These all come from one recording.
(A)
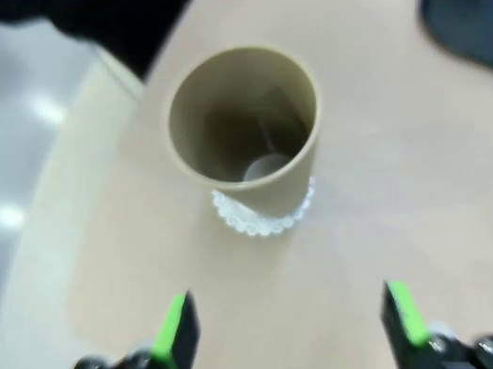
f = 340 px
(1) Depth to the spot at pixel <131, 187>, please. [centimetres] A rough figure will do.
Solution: 36 centimeters
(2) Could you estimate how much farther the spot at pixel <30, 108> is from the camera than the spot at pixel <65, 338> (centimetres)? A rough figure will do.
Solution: 111 centimeters
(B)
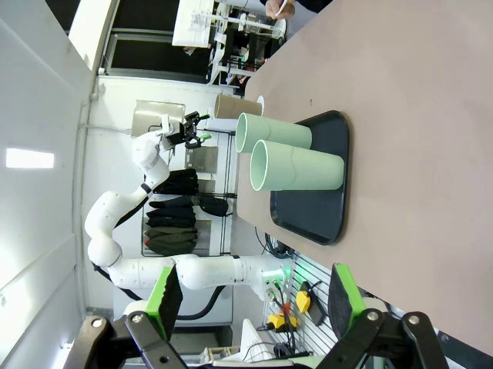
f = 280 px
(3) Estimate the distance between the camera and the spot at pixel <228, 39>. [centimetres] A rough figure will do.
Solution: 284 centimeters
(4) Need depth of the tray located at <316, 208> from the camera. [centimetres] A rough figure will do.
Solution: 59 centimeters
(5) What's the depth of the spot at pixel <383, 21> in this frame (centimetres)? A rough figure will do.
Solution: 37 centimeters
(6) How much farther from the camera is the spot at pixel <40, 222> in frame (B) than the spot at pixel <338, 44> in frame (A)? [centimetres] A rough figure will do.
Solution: 204 centimeters
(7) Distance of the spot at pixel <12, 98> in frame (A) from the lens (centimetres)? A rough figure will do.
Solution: 136 centimeters
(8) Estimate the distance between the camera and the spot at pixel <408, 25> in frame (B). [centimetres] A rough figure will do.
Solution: 32 centimeters
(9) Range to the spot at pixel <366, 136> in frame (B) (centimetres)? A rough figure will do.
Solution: 44 centimeters
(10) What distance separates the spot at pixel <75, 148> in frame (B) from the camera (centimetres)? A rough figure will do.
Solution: 339 centimeters
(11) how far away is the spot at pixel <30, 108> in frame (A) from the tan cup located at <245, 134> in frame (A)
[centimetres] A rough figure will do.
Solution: 162 centimeters
